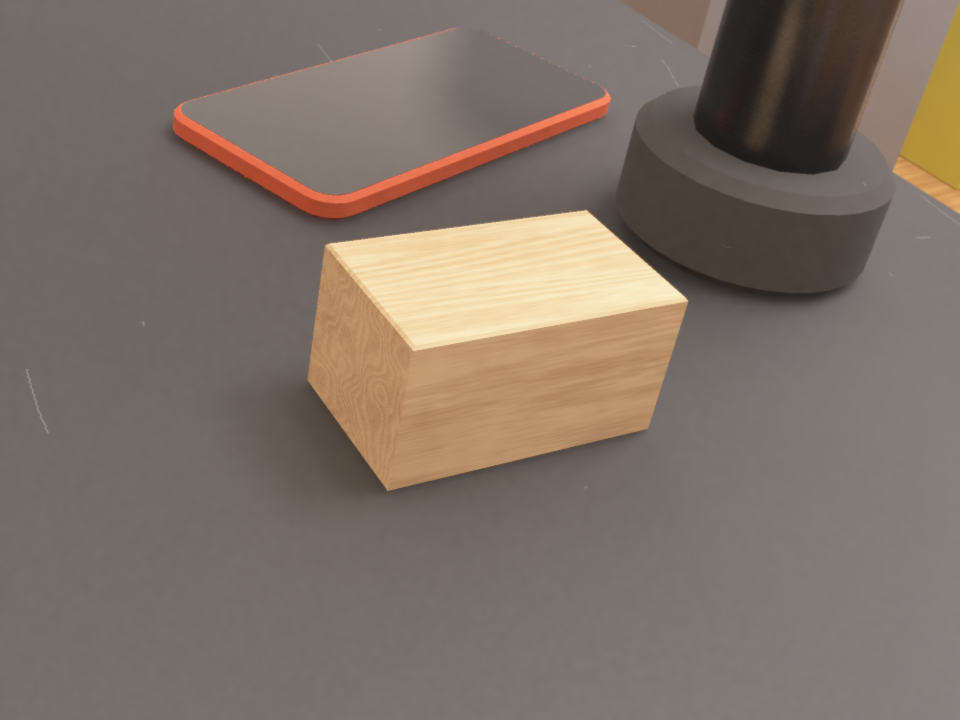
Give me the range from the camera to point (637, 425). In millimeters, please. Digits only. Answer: 334
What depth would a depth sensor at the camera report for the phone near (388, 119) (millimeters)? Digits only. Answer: 442
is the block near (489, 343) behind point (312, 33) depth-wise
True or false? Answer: False.
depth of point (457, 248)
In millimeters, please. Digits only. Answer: 315
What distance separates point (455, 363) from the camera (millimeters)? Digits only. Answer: 286
